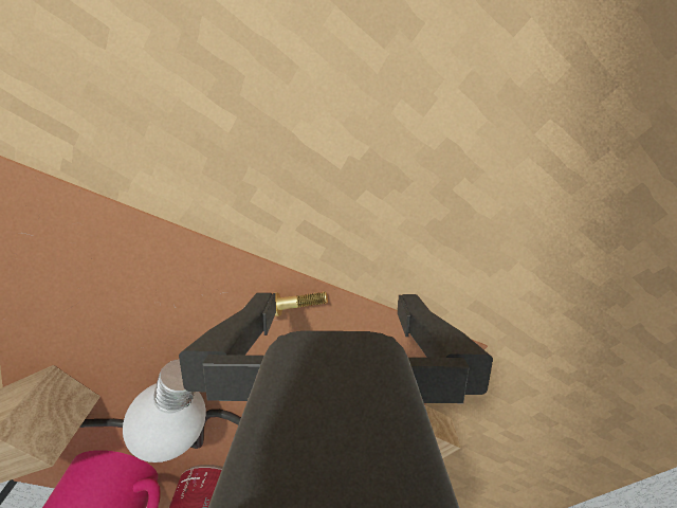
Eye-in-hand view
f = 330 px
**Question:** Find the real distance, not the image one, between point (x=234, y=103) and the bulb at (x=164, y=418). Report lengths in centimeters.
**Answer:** 20.6 centimetres

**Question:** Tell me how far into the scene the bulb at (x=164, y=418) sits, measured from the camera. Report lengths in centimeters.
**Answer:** 22.0 centimetres

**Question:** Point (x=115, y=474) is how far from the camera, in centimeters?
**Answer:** 31.4 centimetres

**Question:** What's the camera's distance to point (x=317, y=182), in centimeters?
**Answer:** 17.6 centimetres

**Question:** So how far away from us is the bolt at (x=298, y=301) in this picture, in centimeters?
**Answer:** 20.5 centimetres

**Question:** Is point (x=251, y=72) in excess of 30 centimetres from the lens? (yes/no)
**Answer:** no

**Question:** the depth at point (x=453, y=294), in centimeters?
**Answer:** 21.7 centimetres

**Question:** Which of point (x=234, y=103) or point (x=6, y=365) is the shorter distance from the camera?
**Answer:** point (x=234, y=103)

